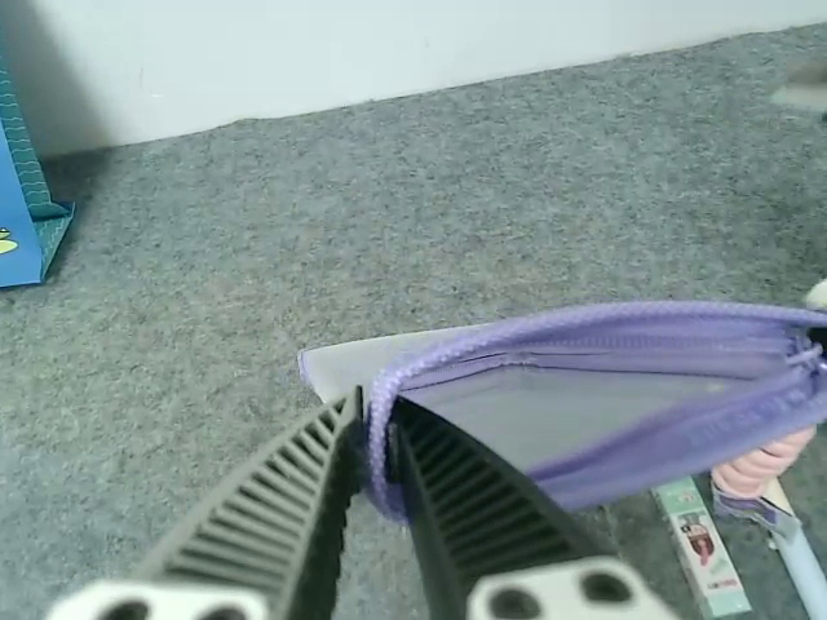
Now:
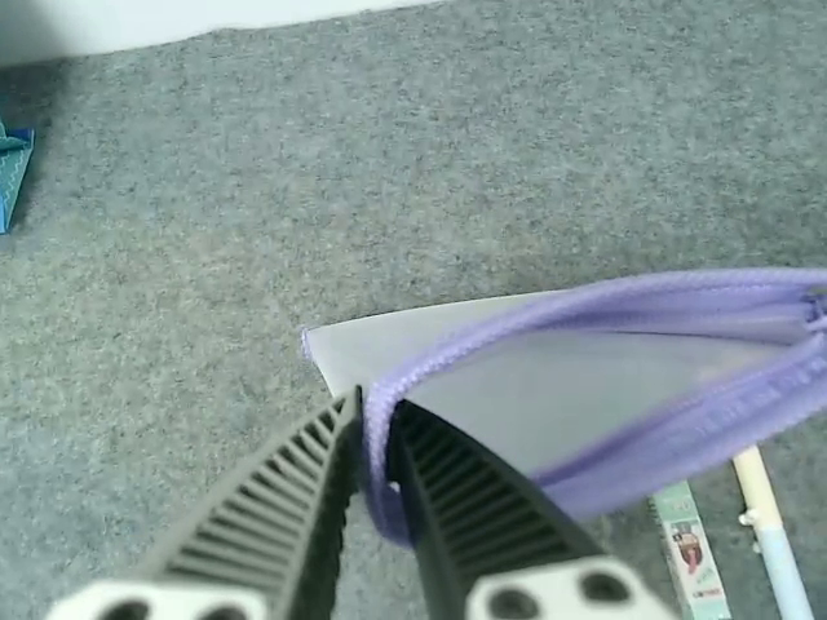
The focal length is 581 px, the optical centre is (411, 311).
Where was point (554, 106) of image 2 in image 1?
[538, 163]
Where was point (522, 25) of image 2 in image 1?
[506, 104]
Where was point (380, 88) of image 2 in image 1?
[382, 157]
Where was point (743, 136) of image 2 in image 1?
[712, 178]
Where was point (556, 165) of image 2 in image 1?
[542, 209]
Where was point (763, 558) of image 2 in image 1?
[780, 554]
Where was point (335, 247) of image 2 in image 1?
[340, 284]
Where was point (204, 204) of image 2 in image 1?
[222, 254]
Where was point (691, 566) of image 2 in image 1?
[703, 557]
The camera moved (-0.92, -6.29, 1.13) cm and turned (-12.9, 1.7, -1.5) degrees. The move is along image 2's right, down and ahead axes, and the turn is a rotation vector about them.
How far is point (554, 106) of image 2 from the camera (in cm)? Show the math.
Match in image 1: (538, 163)
Lens distortion: small
Without the rotation = (538, 163) rotated by (12.9, -1.7, 1.5) degrees = (536, 18)
Disparity in y = 18 - 106 = -88 px
Pixels from centre = 18 - 311 = -293 px
Depth = (focal length × move down - pixels from centre × move ahead) / disparity = (581 × (-6.29) - (-293) × 1.13) / (-88) = (-3654.49 - (-331.09)) / (-88) = -3323.4 / (-88) = 37.8 cm
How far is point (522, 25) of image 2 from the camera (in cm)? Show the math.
Match in image 1: (506, 104)
Lens distortion: small
Without the rotation = (506, 104) rotated by (12.9, -1.7, 1.5) degrees = (506, -55)
Disparity in y = -55 - 25 = -80 px
Pixels from centre = -55 - 311 = -366 px
Depth = (focal length × move down - pixels from centre × move ahead) / disparity = (581 × (-6.29) - (-366) × 1.13) / (-80) = (-3654.49 - (-413.58)) / (-80) = -3240.91 / (-80) = 40.5 cm
